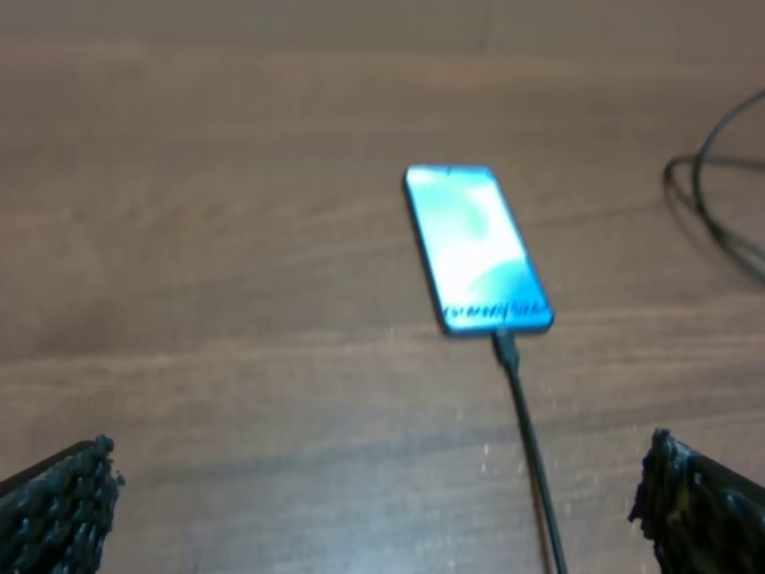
how far the phone seen at 485,286 from gripper fingers
A) 3.1in
B) 1.7in
C) 5.7in
D) 10.5in
D
